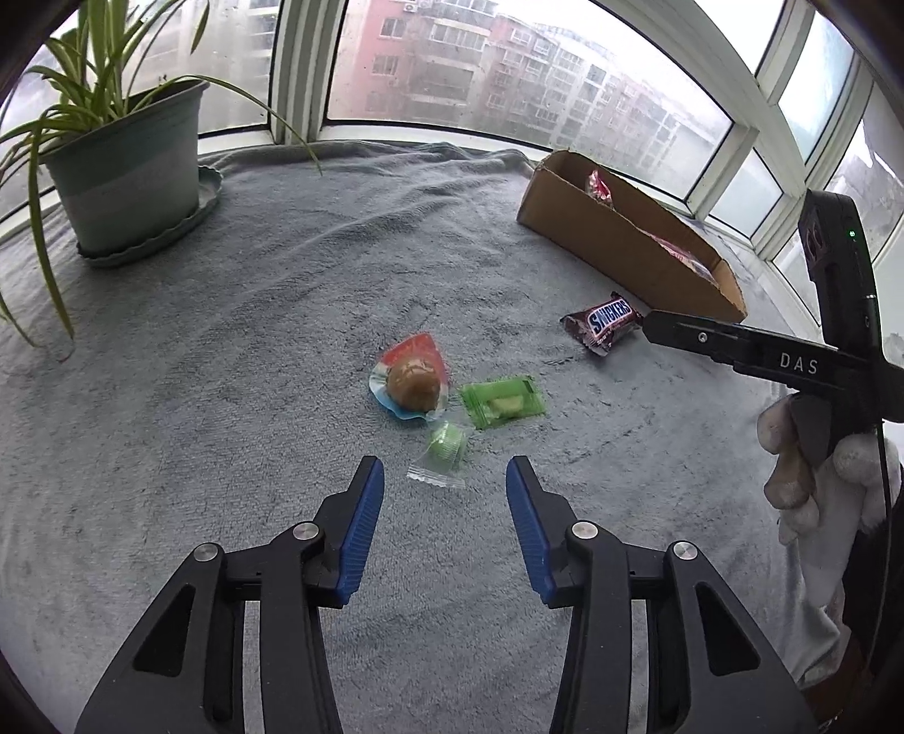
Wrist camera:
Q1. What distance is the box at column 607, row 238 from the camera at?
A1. 27.0 centimetres

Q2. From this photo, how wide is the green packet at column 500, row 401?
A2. 2.3 centimetres

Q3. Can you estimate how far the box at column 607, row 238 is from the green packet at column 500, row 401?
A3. 20.0 centimetres

